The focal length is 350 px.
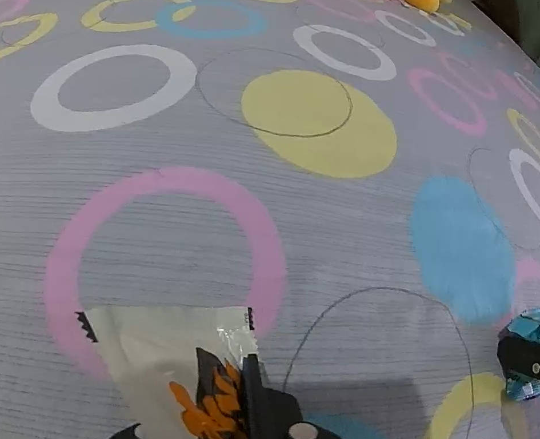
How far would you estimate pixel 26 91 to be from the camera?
7.21 inches

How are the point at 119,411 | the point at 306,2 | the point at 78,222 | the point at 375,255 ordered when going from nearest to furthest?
the point at 119,411 → the point at 78,222 → the point at 375,255 → the point at 306,2

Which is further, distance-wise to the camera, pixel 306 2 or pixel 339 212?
pixel 306 2

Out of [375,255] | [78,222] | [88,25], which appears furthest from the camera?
[88,25]

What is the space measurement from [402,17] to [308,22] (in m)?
0.248

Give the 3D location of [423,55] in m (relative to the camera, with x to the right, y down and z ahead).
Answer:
(0.194, -0.210, 0.375)

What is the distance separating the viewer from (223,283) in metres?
0.141

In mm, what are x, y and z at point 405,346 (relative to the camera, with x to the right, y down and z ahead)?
(64, 56, 146)

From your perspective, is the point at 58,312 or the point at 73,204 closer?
the point at 58,312

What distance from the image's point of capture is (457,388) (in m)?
0.141

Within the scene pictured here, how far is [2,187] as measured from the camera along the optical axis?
0.139 m

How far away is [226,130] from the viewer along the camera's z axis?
0.635 feet

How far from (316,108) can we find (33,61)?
213mm

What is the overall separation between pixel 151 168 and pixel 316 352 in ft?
0.378

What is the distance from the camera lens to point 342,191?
0.618 ft

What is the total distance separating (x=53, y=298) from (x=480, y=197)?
0.903 feet

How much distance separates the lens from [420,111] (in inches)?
10.77

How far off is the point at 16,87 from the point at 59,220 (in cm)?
13.2

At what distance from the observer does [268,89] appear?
0.750ft

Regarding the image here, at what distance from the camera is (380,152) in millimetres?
220

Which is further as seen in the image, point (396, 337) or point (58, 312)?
point (396, 337)

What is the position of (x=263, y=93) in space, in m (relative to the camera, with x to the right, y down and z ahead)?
(-0.002, -0.084, 0.224)

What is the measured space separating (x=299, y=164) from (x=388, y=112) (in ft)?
0.368
